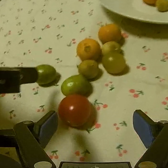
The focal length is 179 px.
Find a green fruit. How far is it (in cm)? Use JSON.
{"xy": [75, 85], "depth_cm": 21.2}
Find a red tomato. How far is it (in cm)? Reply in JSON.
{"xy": [74, 110], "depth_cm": 18.5}
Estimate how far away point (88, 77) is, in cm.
23.0
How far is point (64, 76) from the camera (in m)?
0.250
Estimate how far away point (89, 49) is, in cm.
24.3
